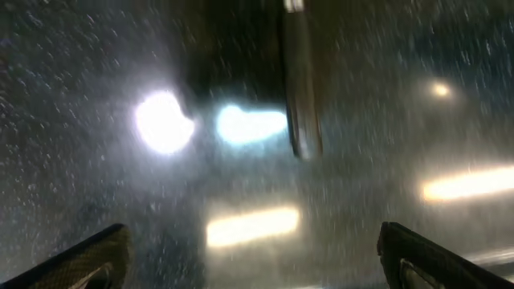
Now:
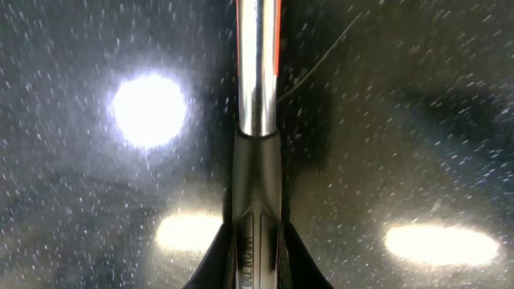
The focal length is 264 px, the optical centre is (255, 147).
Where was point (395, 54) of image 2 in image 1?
out of view
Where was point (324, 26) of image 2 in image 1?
out of view
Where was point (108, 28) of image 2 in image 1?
out of view
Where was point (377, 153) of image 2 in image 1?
[364, 14]
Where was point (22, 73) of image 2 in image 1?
[144, 15]
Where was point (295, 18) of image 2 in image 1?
out of view
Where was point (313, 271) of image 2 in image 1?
on the gripper
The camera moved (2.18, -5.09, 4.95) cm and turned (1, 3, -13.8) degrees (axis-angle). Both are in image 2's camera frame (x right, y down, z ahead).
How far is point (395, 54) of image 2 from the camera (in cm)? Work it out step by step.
In image 1: out of view, so can't triangulate
Depth by eye ≈ 7.0 cm
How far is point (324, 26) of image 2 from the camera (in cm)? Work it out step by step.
In image 1: out of view, so can't triangulate
Depth by eye ≈ 6.7 cm
